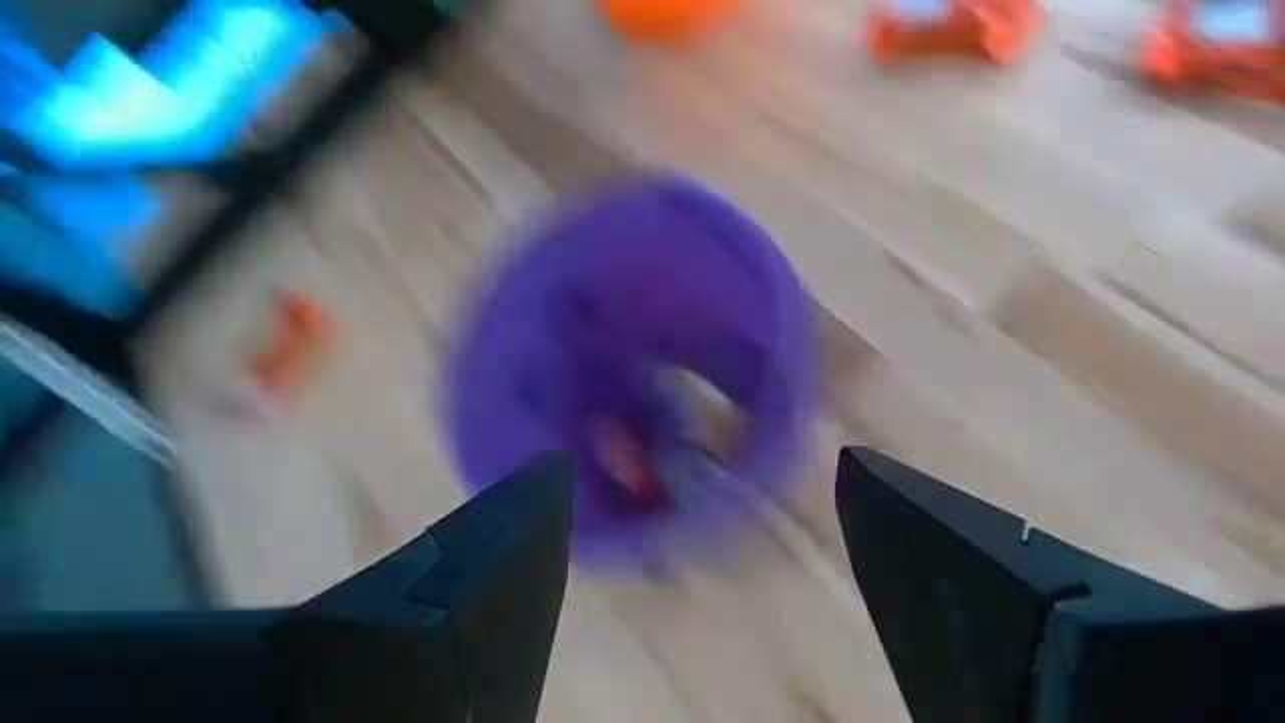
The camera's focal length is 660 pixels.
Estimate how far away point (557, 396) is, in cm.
32.9
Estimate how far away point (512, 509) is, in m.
0.08
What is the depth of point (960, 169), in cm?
33.4
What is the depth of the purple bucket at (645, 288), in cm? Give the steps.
Real size: about 16.6 cm
Edge pixels: (492, 277), (791, 471)
Apparent size = sqrt((791 - 492)^2 + (471 - 277)^2) = 356 px
Depth = focal length * real size / apparent size = 660 * 16.6 / 356 = 30.8 cm
